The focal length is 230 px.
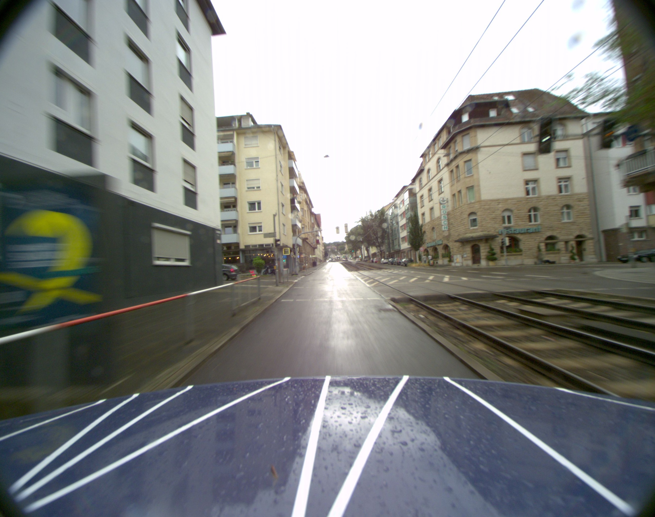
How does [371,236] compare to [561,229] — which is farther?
[371,236]

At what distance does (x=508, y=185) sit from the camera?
89.5 ft

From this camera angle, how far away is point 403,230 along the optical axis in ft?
182

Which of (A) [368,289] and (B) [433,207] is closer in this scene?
(A) [368,289]

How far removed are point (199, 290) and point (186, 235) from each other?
8.60 feet

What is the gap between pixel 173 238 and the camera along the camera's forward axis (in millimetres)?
9426

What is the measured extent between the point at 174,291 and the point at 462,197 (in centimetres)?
3265

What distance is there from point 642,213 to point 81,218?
4651 centimetres

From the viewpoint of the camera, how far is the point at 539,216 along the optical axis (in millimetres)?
27387

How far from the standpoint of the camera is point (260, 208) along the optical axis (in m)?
32.7

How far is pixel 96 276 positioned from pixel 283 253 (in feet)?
85.0

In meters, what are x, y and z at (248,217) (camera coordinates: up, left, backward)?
(5.36, 9.99, -28.48)

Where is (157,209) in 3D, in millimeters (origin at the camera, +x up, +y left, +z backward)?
(1944, 6459, -8690)

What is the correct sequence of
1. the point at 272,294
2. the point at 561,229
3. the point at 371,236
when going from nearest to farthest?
the point at 272,294 < the point at 561,229 < the point at 371,236

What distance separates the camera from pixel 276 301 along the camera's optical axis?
30.1 feet

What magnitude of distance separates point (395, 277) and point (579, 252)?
2926 cm

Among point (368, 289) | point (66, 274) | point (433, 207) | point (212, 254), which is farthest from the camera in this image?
point (433, 207)

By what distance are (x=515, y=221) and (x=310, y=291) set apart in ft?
92.6

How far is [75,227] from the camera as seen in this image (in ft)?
8.76

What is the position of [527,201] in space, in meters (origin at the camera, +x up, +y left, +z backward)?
(7.03, -23.40, -27.15)

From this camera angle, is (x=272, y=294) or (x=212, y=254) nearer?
(x=272, y=294)

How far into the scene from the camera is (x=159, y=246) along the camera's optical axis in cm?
861

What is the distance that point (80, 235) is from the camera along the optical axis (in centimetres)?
266
